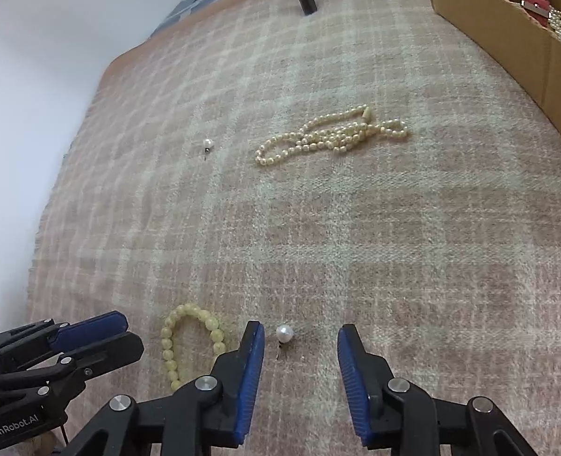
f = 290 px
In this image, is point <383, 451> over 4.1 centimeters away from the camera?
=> yes
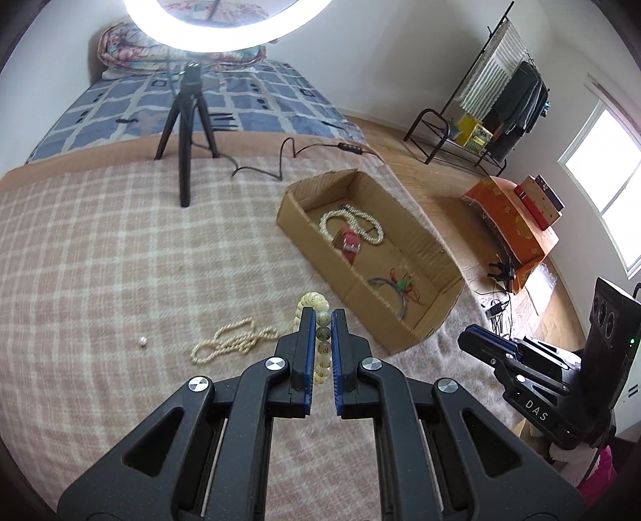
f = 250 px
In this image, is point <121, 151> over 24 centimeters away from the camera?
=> yes
